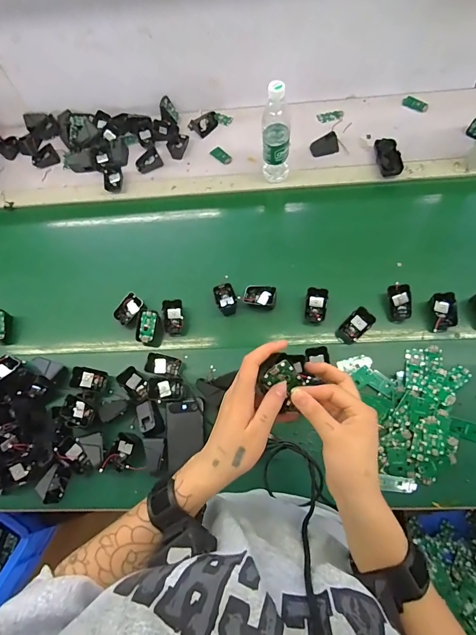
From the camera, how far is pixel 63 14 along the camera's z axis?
31.18 inches

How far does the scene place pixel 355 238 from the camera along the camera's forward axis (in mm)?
817

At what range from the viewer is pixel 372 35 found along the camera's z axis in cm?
88.1

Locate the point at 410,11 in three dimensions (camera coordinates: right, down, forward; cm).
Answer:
(40.3, -71.7, 82.4)

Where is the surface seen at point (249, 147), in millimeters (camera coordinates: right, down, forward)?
(32, -451, 933)

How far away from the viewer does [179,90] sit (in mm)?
964

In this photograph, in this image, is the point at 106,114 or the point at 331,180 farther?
the point at 106,114

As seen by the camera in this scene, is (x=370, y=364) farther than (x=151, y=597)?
Yes

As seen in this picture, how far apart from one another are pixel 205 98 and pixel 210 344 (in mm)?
719

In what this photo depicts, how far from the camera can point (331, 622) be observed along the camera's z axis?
0.24 metres

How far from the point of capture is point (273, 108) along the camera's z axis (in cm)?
71.2

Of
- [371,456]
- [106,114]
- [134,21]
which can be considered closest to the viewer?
[371,456]

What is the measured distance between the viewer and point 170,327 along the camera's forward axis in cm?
75.6

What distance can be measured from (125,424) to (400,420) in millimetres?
520

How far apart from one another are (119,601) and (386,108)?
3.741 ft

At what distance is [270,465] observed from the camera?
60.9cm

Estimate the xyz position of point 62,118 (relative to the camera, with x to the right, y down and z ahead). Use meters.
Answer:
(-0.488, -0.553, 0.976)

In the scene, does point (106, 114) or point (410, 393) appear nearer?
point (410, 393)

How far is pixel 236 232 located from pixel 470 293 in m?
0.55

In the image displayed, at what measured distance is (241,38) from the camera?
912mm

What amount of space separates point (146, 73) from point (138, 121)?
0.12 m

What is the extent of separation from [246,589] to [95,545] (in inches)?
7.77

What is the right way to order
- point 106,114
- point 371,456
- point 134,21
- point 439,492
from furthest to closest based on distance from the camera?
point 106,114
point 134,21
point 439,492
point 371,456
